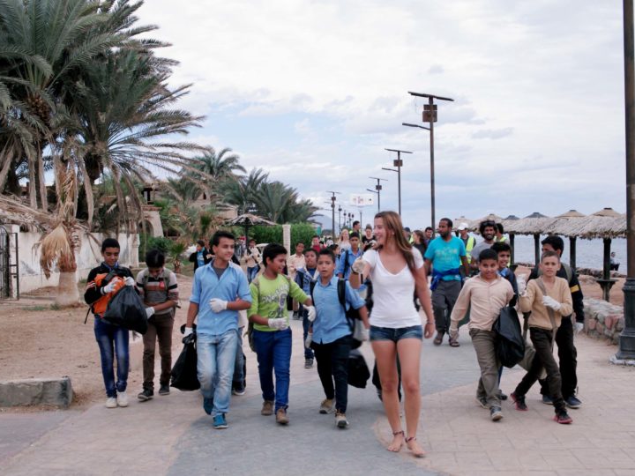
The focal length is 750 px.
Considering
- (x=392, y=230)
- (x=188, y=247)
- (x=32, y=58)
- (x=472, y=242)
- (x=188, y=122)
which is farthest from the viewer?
(x=188, y=247)

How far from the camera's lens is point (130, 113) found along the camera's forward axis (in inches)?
978

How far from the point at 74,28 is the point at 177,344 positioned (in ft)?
46.9

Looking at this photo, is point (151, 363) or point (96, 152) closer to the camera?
point (151, 363)

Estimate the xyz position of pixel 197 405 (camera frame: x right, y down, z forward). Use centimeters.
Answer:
(-122, 169, 760)

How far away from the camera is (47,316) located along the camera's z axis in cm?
1513

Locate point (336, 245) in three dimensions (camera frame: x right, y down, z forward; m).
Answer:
(0.45, 0.18, 18.02)

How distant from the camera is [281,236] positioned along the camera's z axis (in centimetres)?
5213

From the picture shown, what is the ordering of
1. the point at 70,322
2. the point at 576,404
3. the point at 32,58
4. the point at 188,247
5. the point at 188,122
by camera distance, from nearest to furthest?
the point at 576,404 → the point at 70,322 → the point at 32,58 → the point at 188,122 → the point at 188,247

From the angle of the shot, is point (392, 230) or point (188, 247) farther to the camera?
point (188, 247)

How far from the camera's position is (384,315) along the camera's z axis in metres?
5.65

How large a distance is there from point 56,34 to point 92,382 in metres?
17.3

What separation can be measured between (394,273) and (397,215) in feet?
1.48

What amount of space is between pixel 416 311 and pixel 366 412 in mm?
1721

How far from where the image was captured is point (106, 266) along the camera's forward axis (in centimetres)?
751

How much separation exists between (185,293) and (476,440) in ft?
56.5

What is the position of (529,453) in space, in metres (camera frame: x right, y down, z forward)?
(1.58, 1.61, 5.63)

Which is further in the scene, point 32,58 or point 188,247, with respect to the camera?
point 188,247

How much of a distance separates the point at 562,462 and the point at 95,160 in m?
23.2

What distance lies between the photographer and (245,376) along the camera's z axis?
878 centimetres

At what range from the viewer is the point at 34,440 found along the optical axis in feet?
20.7

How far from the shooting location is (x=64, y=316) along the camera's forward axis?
1515cm

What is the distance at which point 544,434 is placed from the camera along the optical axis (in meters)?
6.17
